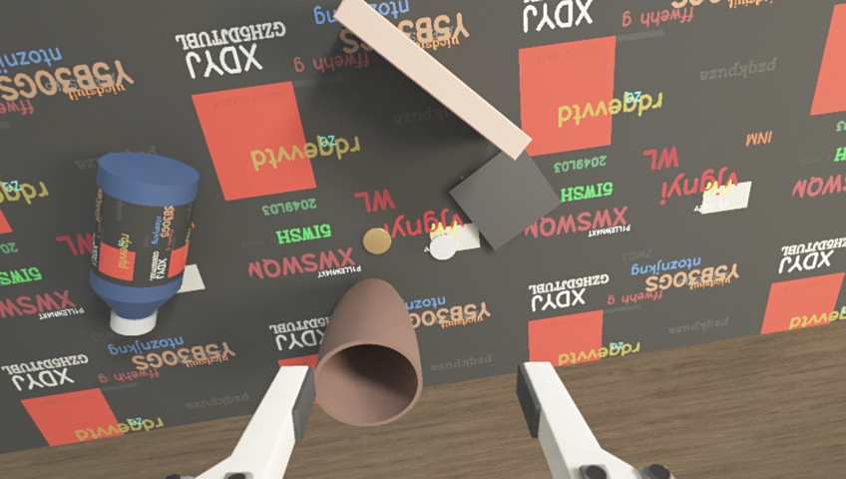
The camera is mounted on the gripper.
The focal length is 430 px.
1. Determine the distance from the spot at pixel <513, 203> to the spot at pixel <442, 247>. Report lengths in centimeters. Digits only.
7
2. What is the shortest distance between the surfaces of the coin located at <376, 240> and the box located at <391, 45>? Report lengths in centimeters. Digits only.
11
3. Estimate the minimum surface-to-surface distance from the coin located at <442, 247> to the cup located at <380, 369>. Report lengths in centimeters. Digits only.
4
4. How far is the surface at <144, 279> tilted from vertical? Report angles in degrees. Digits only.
61
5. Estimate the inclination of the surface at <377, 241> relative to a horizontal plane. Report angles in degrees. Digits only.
0
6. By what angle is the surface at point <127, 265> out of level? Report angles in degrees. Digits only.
8
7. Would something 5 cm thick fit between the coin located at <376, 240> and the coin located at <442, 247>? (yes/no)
no
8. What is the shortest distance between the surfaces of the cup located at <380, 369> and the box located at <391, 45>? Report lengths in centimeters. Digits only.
14
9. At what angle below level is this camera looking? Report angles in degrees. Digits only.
66
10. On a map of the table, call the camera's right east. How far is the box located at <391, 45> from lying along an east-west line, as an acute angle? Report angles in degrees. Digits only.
37
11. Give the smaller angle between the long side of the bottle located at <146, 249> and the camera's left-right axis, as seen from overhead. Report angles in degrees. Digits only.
71
